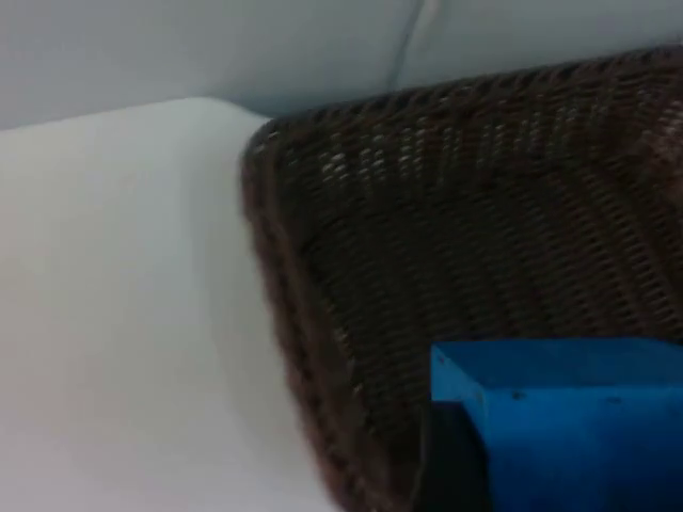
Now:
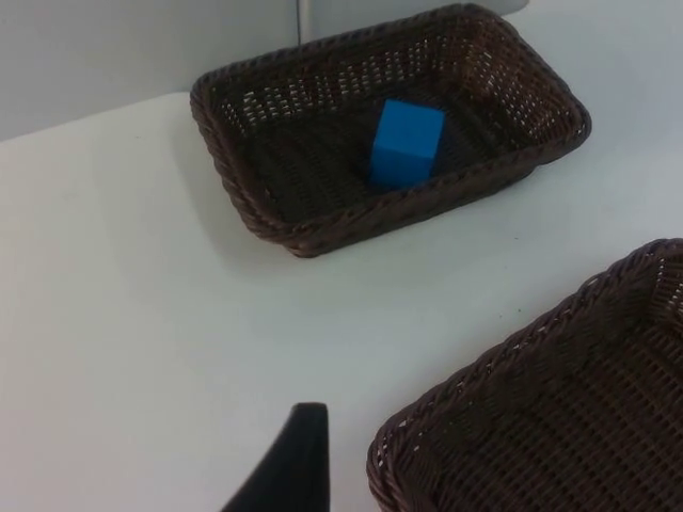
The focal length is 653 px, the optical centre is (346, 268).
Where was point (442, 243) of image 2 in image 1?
hidden
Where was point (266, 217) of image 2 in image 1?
[373, 476]
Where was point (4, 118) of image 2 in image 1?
out of view
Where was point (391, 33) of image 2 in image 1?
[580, 83]
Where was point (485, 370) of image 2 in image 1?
out of view
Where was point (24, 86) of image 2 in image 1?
out of view
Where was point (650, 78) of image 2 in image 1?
out of view
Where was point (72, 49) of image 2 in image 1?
[23, 24]
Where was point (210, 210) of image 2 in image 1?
[241, 345]
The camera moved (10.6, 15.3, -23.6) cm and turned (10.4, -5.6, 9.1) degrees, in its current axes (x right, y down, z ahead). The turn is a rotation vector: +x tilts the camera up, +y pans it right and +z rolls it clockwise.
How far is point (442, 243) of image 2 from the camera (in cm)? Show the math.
Same point in image 1: hidden, so can't triangulate
Depth by eye: about 54.3 cm
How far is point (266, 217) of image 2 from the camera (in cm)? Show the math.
Same point in image 1: (373, 476)
Lens distortion: small
Corrected for the turn = (373, 476) rotated by (-10.4, 5.6, -9.1) degrees = (488, 606)
Disparity in y = 606 - 217 = 389 px
Pixels from centre = 606 - 268 = 338 px
Depth = (focal length * move down - pixels from centre * move ahead) / disparity = (653 * 15.3 - 338 * (-23.6)) / 389 = (9990.9 - (-7976.8)) / 389 = 17967.7 / 389 = 46.2 cm
